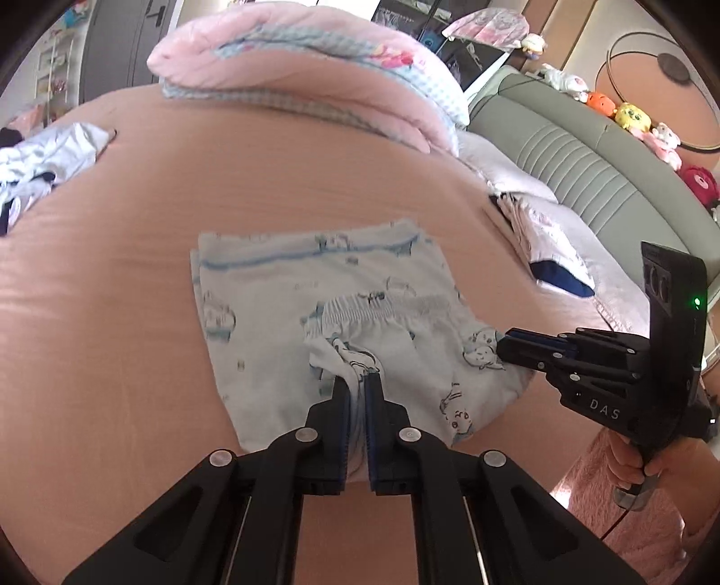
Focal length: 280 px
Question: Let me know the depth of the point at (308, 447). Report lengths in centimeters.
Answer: Its depth is about 7.4 centimetres.

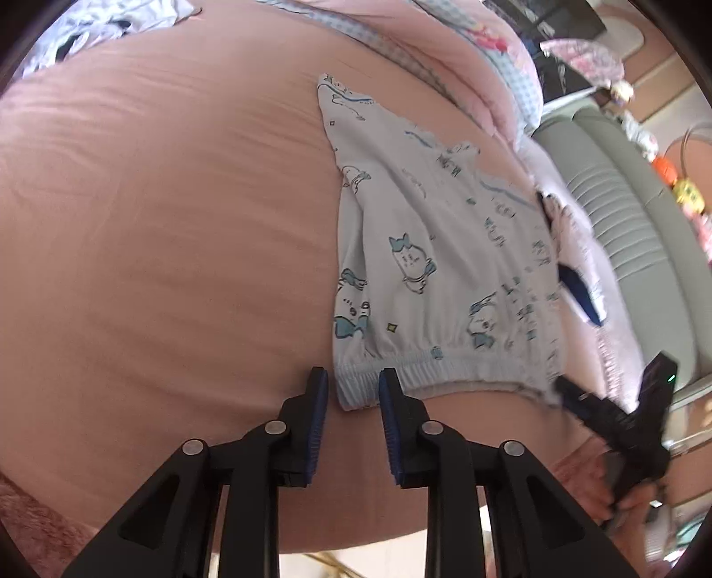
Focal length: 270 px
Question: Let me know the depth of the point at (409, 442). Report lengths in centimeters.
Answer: Its depth is about 7.9 centimetres.

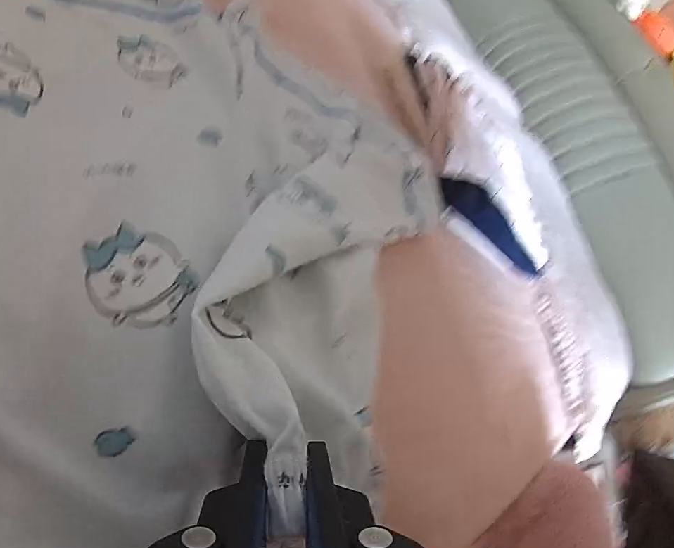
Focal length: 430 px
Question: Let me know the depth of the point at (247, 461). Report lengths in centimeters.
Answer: Its depth is about 10.4 centimetres.

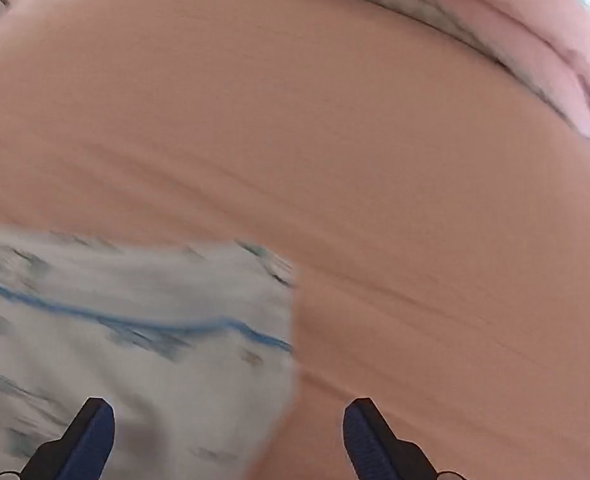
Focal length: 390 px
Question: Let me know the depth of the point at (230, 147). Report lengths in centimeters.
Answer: Its depth is about 25.8 centimetres.

